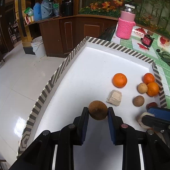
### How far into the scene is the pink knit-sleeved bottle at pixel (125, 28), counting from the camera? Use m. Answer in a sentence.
In this image, the depth of the pink knit-sleeved bottle at pixel (125, 28) is roughly 0.324 m.

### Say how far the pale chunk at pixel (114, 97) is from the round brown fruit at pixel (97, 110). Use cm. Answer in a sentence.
Measured point to point, the pale chunk at pixel (114, 97) and the round brown fruit at pixel (97, 110) are 4.8 cm apart.

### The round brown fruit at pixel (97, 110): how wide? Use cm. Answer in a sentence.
The round brown fruit at pixel (97, 110) has a width of 2.5 cm.

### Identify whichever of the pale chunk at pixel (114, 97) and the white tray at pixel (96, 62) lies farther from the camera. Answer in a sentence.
Ranking the pale chunk at pixel (114, 97) and the white tray at pixel (96, 62) by depth, the farther comes out as the white tray.

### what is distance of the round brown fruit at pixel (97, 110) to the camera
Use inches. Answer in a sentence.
The round brown fruit at pixel (97, 110) has a depth from the camera of 4.2 in.

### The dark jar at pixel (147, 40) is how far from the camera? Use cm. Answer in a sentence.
The dark jar at pixel (147, 40) lies at roughly 34.8 cm from the camera.

